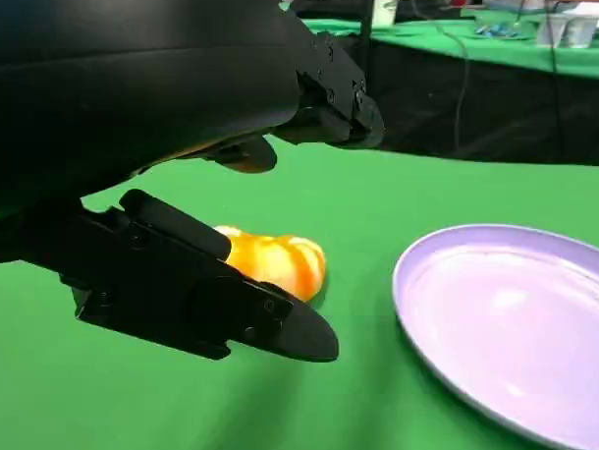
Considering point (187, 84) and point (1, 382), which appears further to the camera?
point (1, 382)

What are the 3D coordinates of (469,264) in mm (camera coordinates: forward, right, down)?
(313, 139, 33)

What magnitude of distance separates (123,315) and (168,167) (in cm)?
42.8

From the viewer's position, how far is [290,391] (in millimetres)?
224

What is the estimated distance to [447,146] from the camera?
2.900ft

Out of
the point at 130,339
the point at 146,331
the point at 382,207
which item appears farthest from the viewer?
the point at 382,207

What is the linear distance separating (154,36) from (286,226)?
1.014 feet

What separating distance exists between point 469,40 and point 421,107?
0.167 metres

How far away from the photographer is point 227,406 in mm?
217

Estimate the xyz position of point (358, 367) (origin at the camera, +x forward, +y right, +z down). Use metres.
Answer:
(0.237, 0.037, 0.088)

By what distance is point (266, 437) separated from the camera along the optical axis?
0.662ft

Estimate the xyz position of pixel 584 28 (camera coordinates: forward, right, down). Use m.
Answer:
(0.756, 0.574, -0.398)

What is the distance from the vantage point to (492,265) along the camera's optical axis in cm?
31.2

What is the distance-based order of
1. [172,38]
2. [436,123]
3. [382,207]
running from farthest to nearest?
1. [436,123]
2. [382,207]
3. [172,38]

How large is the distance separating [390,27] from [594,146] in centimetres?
53.3

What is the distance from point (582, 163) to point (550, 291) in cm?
74.3

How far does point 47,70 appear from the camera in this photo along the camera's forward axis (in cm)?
5.6

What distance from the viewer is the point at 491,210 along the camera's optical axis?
0.393 m

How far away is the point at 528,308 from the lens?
273 millimetres

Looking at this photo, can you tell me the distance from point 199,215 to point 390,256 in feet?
0.627

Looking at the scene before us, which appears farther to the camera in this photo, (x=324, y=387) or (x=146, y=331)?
(x=324, y=387)

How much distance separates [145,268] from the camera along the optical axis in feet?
0.288
